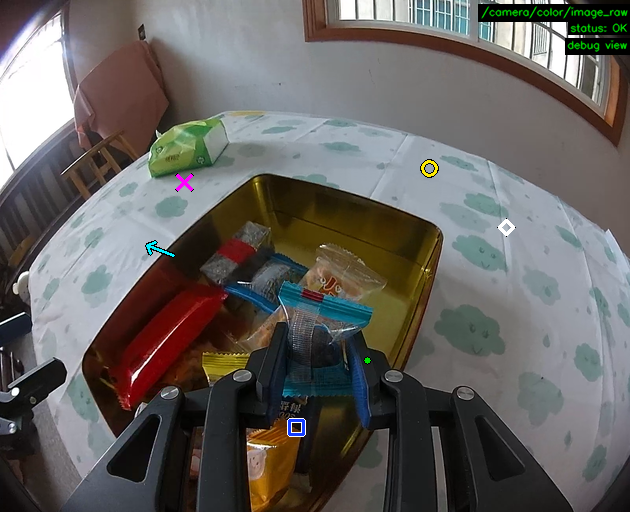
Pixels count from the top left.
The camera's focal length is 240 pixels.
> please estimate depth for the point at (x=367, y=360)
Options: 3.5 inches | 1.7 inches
3.5 inches
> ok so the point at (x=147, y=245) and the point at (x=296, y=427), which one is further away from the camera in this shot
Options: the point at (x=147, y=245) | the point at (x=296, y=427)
the point at (x=147, y=245)
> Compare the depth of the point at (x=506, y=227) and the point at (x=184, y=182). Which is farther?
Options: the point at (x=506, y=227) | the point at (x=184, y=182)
the point at (x=184, y=182)
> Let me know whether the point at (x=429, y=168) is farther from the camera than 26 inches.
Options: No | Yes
No
